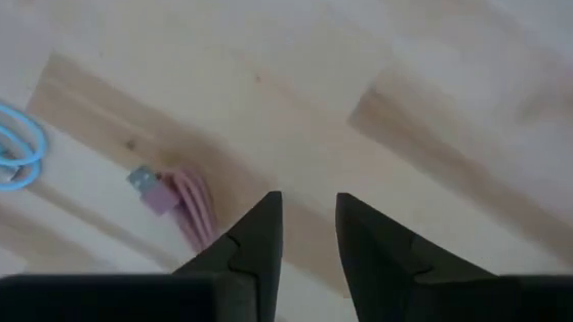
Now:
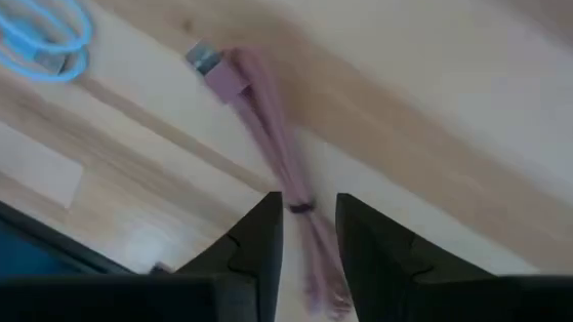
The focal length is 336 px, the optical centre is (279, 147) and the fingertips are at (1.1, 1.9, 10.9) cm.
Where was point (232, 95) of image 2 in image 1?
[168, 208]
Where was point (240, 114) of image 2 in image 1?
[176, 222]
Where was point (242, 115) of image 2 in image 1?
[178, 223]
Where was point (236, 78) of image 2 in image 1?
[172, 195]
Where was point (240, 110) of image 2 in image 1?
[176, 219]
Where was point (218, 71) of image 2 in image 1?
[156, 190]
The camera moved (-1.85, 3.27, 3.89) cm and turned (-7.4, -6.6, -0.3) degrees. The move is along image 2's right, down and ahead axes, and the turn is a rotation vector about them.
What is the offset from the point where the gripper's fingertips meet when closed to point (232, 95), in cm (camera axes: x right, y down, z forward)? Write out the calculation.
In image 1: (168, 208)
Lens distortion: small
Without the rotation = (168, 208) rotated by (7.4, 6.6, 0.3) degrees = (211, 162)
Disparity in y = 162 - 95 = 67 px
Pixels from centre = 162 - 147 = 15 px
Depth = (focal length * move down - pixels from centre * move ahead) / disparity = (336 * 3.27 - 15 * 3.89) / 67 = (1098.72 - 58.35) / 67 = 1040.37 / 67 = 15.5 cm
Right of the camera = (x - centre x) * depth / focal length = (232 - 279) * 15.5 / 336 = -2.2 cm
Down from the camera = (y - centre y) * depth / focal length = (95 - 147) * 15.5 / 336 = -2.4 cm
Offset = (right, down, depth) - fingertips = (-2.2, -2.4, 15.5) - (1.1, 1.9, 10.9) = (-3.3, -4.3, 4.6) cm
Between the fingers? no
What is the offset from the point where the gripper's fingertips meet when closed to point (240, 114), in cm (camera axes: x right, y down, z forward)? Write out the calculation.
In image 1: (176, 222)
Lens distortion: small
Without the rotation = (176, 222) rotated by (7.4, 6.6, 0.3) degrees = (218, 176)
Disparity in y = 176 - 114 = 62 px
Pixels from centre = 176 - 147 = 29 px
Depth = (focal length * move down - pixels from centre * move ahead) / disparity = (336 * 3.27 - 29 * 3.89) / 62 = (1098.72 - 112.81) / 62 = 985.91 / 62 = 15.9 cm
Right of the camera = (x - centre x) * depth / focal length = (240 - 279) * 15.9 / 336 = -1.8 cm
Down from the camera = (y - centre y) * depth / focal length = (114 - 147) * 15.9 / 336 = -1.6 cm
Offset = (right, down, depth) - fingertips = (-1.8, -1.6, 15.9) - (1.1, 1.9, 10.9) = (-2.9, -3.5, 5.0) cm
Between the fingers? no
